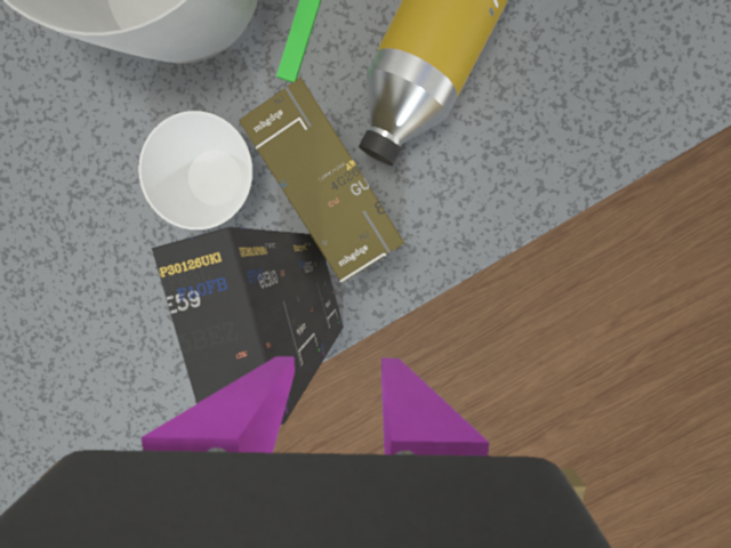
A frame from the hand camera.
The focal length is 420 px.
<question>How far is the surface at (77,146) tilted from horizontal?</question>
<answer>Approximately 0°.</answer>
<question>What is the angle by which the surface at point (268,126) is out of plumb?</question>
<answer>Approximately 90°.</answer>
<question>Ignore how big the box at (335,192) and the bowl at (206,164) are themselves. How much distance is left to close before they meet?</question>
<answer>Approximately 1.4 cm.</answer>
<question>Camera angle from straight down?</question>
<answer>Approximately 6°.</answer>
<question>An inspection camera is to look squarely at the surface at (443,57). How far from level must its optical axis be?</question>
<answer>Approximately 64°.</answer>
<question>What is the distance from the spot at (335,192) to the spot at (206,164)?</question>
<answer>Approximately 15.6 cm.</answer>
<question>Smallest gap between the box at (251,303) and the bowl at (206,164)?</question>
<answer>Approximately 3.5 cm.</answer>
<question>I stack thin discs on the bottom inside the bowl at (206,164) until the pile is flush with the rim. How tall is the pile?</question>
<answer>Approximately 3.5 cm.</answer>
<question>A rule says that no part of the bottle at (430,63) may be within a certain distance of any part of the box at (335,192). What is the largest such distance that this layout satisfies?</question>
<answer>Approximately 0.9 cm.</answer>
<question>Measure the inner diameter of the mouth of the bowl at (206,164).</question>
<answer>Approximately 8.6 cm.</answer>
